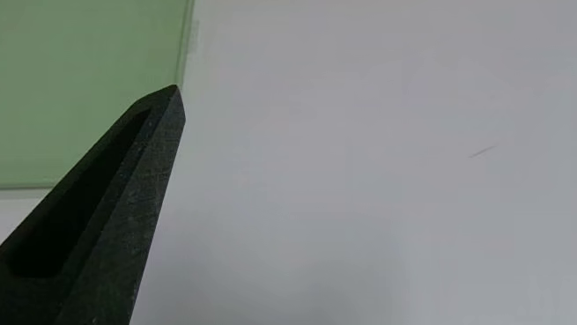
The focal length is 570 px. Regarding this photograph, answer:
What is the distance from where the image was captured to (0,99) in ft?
1.295

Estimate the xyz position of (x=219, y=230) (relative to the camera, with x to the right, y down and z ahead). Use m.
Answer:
(-0.039, 0.039, 0.340)

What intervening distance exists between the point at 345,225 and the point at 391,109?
8.8cm

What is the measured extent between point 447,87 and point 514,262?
125mm

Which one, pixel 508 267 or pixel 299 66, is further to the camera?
pixel 299 66

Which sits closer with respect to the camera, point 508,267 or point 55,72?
point 508,267

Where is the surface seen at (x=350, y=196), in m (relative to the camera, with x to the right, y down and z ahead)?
(0.038, 0.020, 0.343)

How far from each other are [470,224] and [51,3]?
33.7cm

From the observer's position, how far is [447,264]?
1.045 ft

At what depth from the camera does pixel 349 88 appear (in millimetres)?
382

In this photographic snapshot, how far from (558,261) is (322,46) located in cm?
20.9

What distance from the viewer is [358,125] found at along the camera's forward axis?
1.205ft

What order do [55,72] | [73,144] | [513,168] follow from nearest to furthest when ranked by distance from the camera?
[513,168], [73,144], [55,72]

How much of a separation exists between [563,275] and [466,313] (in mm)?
61

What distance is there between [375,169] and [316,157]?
0.038m

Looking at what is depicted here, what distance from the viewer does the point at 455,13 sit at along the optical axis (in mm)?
409

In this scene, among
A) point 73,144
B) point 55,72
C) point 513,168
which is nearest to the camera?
point 513,168

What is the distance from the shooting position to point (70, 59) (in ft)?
1.339

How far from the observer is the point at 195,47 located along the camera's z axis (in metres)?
0.408

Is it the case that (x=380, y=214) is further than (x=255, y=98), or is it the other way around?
(x=255, y=98)

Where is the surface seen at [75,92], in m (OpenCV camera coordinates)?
(-0.140, -0.047, 0.393)

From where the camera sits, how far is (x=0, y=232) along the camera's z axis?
0.349 metres

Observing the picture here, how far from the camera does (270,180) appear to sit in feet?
1.157
